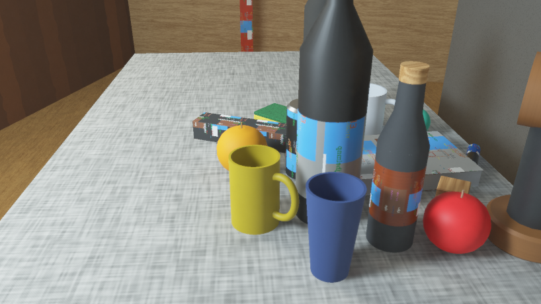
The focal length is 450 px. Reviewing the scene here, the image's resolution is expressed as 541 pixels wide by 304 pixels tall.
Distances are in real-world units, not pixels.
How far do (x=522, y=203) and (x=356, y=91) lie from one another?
0.248 m

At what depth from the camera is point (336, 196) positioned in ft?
1.711

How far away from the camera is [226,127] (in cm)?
83.2

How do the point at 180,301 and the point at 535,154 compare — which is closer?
the point at 180,301

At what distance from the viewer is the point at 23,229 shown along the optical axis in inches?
23.86

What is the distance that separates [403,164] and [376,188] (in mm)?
50

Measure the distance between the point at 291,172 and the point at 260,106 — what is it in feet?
1.115

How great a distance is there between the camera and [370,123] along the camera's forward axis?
0.829 metres

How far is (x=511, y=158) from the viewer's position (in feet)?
3.914

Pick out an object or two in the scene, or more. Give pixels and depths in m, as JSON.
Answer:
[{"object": "cup", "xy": [333, 223], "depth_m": 0.470}, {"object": "mug", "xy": [258, 190], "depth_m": 0.566}, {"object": "bottle", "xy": [400, 165], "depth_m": 0.510}]

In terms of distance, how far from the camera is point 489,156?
1302 millimetres

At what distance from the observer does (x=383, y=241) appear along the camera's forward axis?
56.1 centimetres

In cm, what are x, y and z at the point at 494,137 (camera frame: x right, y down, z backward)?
(63.2, -4.2, -127.2)

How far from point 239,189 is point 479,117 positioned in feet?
3.398

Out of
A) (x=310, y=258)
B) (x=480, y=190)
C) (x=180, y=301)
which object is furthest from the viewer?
(x=480, y=190)

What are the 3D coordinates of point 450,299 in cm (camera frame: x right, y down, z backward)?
(19.7, 16.2, -49.2)

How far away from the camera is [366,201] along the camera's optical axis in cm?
67.0
